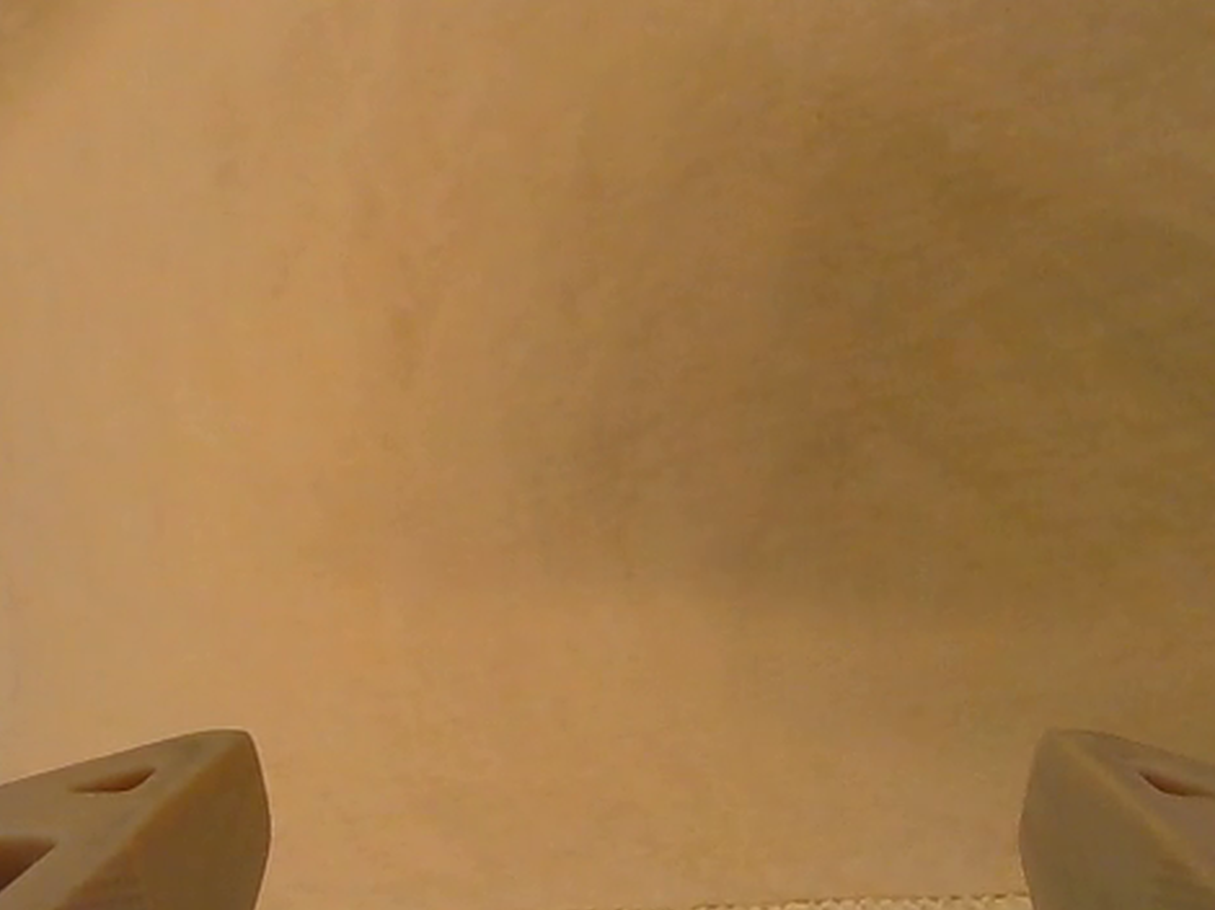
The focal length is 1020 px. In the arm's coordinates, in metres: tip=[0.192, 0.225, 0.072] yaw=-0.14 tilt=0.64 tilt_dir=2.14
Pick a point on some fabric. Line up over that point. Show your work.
Fabric: at (647, 329)
Spot straight below the gripper: (828, 649)
Gap right in the image ~ -0.029 m
Gap up in the image ~ 0.047 m
Image right, in the arm's axes = (cos(yaw), sin(yaw)) = (cos(-0.14), sin(-0.14)) = (0.990, -0.140)
Image up, in the arm's axes = (-sin(yaw), cos(yaw)) = (0.140, 0.990)
Move = gap right * image right + gap up * image up = -0.029 * (0.990, -0.140) + 0.047 * (0.140, 0.990) = (-0.022, 0.051) m
New position = tip + move = (0.192, 0.225) + (-0.022, 0.051) = (0.170, 0.276) m
Length of the move = sqrt((-0.022)**2 + 0.051**2) = 0.056 m
Lined up already (within 0.02 m)? 0.056 >= 0.02, so no
